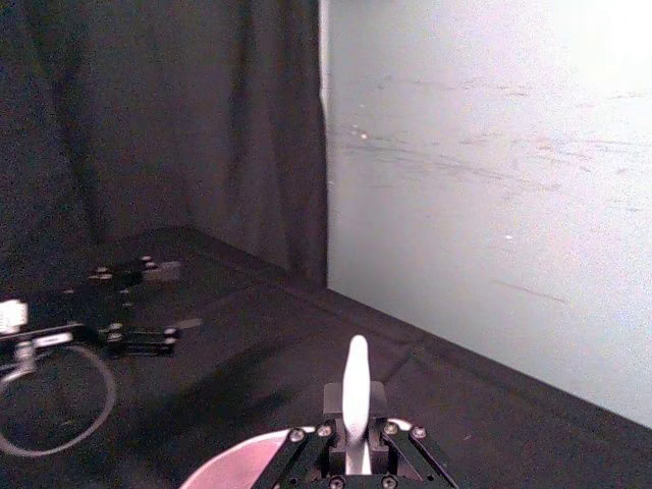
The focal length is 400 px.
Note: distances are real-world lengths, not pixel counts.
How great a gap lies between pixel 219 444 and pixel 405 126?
2.093ft

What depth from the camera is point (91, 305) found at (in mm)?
343

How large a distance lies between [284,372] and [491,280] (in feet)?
1.58

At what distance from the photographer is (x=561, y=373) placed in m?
0.72

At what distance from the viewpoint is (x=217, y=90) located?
79.1 centimetres

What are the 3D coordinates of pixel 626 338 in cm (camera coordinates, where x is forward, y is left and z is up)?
(63.9, -48.4, -15.1)

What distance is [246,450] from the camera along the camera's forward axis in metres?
0.29

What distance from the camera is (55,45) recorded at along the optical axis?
0.63 meters

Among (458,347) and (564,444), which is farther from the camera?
(458,347)

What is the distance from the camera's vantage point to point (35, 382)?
0.43m

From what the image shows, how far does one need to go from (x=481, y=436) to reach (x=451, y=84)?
0.57 metres

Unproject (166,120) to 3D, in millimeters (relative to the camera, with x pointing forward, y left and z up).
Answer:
(772, 307, 241)

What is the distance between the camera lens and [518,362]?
77.2 cm

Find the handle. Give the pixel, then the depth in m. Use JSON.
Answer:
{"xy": [356, 387], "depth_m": 0.142}

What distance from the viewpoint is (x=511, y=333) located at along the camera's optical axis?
2.505 ft

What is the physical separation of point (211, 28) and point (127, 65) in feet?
0.55

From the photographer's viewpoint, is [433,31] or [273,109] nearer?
[433,31]

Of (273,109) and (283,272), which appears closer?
(283,272)
